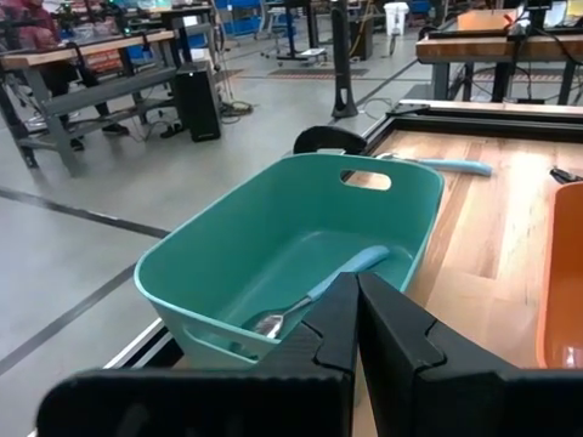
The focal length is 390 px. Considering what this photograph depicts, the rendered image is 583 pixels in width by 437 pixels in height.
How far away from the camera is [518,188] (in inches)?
16.34

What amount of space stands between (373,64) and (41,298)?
4.655m

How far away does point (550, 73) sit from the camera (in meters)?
3.334

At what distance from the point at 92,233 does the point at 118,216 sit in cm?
18.2

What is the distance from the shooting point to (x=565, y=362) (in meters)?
0.221

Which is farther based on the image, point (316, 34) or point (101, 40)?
point (316, 34)

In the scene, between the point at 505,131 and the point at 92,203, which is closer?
the point at 505,131

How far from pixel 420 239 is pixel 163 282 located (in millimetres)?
199

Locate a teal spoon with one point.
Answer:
(317, 290)

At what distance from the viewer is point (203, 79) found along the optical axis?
3.130 meters

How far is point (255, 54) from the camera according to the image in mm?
6110

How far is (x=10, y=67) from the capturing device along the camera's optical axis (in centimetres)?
278.2

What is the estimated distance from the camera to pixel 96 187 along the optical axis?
9.055 ft

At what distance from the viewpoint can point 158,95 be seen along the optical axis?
4.008m

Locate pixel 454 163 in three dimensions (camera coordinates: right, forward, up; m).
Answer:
(0.198, 0.462, 0.067)

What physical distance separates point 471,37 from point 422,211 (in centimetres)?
145.9

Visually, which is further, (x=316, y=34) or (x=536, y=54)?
(x=316, y=34)

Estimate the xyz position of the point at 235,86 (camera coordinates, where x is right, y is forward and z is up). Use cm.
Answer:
(-67.6, 487.6, 160.4)
